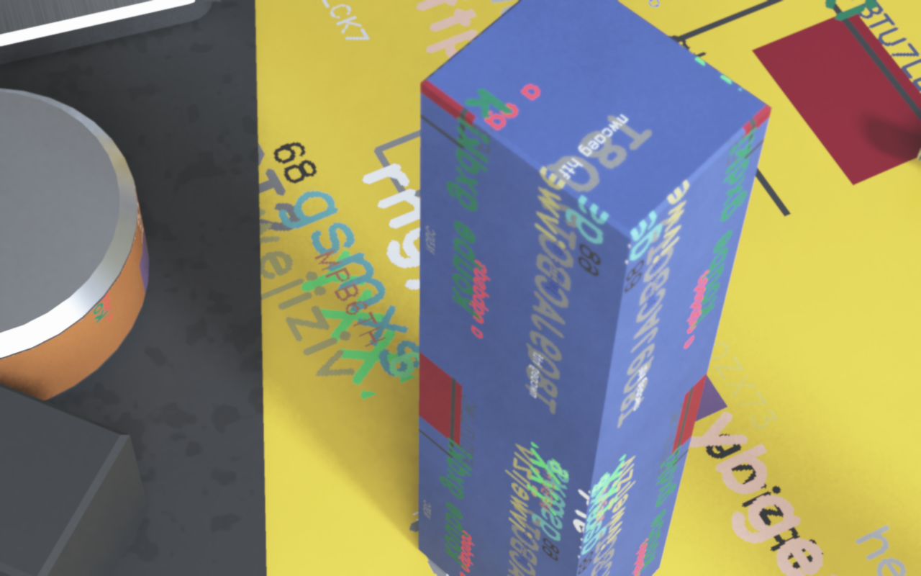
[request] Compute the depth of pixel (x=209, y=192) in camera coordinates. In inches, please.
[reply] 22.0
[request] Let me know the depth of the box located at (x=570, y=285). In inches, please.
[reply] 13.9
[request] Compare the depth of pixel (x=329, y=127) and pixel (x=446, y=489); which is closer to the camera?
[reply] pixel (x=446, y=489)
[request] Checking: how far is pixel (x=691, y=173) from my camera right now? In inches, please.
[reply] 13.2
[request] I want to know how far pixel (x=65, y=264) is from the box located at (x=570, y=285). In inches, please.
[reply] 7.5
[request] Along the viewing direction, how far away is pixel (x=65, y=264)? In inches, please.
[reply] 19.8
